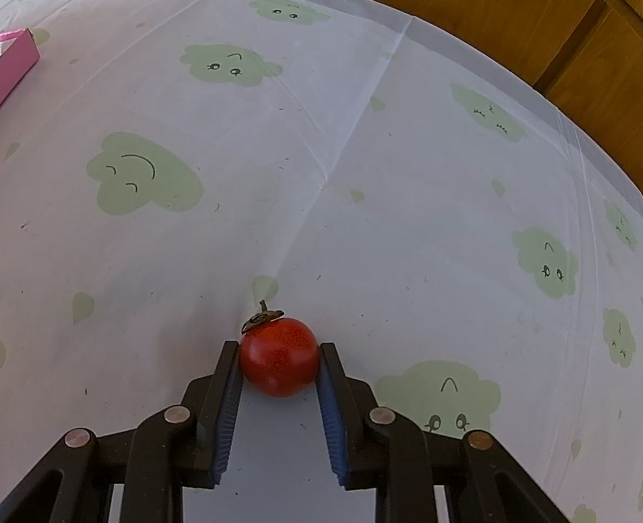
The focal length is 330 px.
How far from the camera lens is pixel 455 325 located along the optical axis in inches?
5.66

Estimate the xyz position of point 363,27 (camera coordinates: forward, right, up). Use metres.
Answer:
(0.220, 0.040, 0.190)

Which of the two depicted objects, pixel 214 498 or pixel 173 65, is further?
pixel 173 65

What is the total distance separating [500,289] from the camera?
157 millimetres

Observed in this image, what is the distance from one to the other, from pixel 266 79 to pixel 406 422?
0.187m

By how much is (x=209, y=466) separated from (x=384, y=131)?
178mm

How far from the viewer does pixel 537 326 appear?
0.509 feet

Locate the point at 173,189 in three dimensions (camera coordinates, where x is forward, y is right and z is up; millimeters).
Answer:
(137, -67, 33)

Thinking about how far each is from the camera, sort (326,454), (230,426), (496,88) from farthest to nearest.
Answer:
(496,88), (326,454), (230,426)

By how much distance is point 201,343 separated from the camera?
11.7 centimetres

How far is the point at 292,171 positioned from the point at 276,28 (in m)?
0.136

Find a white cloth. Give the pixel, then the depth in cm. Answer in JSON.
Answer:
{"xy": [340, 146], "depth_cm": 16.5}

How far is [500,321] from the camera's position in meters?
0.150

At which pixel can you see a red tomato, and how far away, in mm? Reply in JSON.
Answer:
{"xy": [279, 357], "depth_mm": 103}

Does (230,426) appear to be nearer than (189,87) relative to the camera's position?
Yes

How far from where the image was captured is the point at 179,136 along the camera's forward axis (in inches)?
5.82

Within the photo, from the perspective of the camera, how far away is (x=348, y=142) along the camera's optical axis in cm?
16.8

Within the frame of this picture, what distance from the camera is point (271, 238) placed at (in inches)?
5.46

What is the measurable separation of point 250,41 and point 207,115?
8.1 cm
